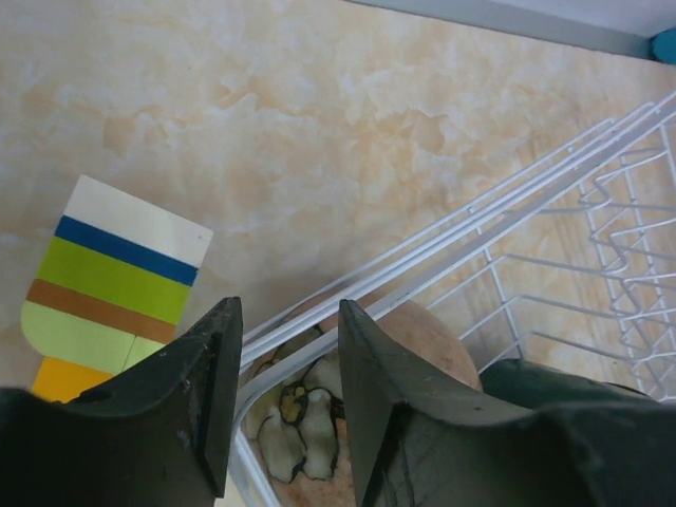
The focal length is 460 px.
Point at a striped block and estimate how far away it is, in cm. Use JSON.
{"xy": [125, 256], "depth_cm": 20.2}
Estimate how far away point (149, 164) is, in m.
0.237
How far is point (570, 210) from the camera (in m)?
0.366
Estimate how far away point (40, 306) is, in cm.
18.9
